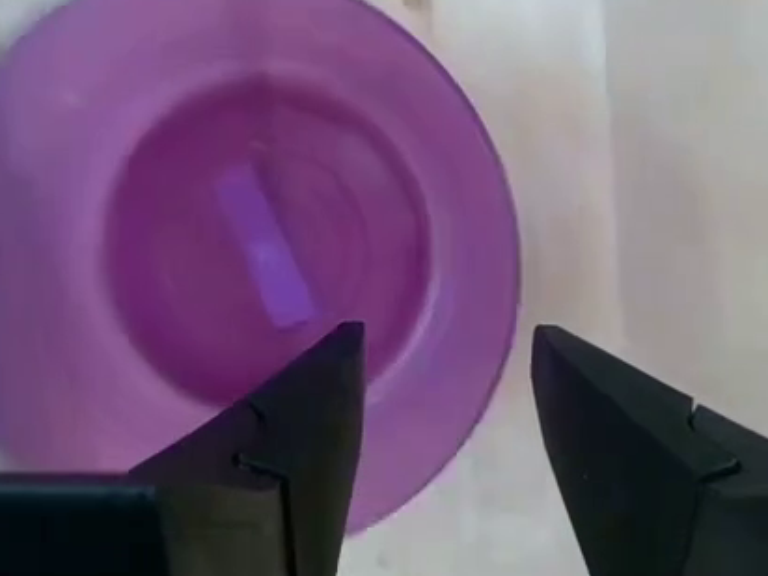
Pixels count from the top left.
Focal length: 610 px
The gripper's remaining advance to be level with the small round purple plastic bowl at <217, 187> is 6 cm.
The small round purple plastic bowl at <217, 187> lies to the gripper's left.
